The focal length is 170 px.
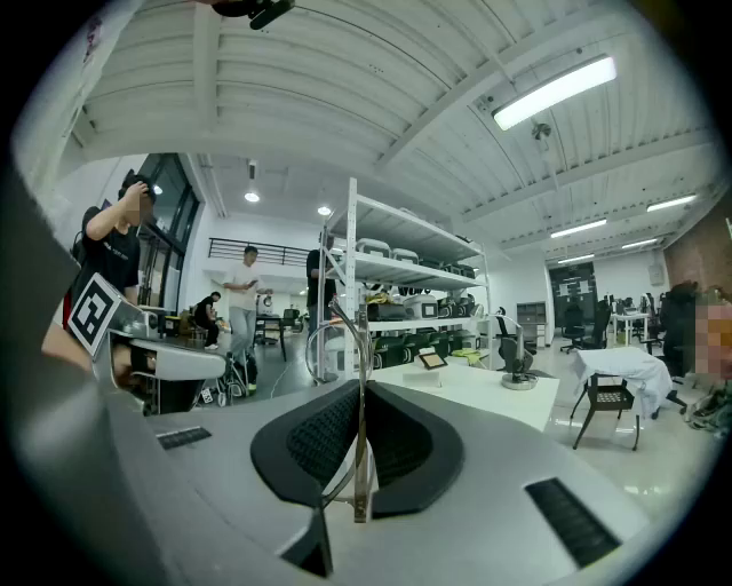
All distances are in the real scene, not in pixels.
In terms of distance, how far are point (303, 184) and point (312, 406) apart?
18.885 feet

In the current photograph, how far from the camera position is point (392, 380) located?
79.0 centimetres

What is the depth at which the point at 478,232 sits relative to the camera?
335.0 cm

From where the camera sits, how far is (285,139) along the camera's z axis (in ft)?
4.617

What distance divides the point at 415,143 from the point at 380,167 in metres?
0.553

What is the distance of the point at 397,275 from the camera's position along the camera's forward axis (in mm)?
1617

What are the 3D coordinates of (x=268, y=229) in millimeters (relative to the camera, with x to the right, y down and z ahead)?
(-3795, -2389, 6021)

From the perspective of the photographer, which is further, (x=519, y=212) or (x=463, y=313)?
(x=519, y=212)

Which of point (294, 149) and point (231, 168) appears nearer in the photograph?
point (294, 149)

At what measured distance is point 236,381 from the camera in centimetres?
120.2

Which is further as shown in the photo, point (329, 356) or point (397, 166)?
point (397, 166)

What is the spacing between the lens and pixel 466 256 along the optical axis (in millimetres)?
2222

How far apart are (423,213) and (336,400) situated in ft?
10.303

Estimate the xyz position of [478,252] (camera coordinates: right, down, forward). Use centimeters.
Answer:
(148.6, -50.6, 201.8)

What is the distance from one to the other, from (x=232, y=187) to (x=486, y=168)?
6.659m

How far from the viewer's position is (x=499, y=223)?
3.043 m

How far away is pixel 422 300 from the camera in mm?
1614
